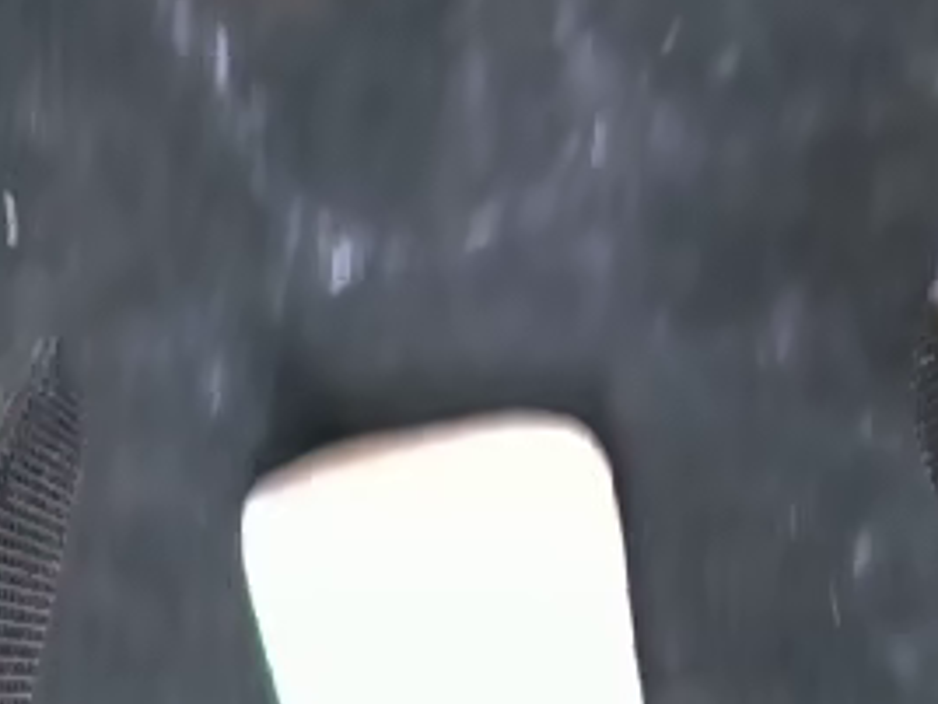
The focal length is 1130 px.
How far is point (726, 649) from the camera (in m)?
0.215
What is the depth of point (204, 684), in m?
0.206
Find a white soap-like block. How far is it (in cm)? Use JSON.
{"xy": [435, 544], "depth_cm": 18.4}
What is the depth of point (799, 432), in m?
0.198
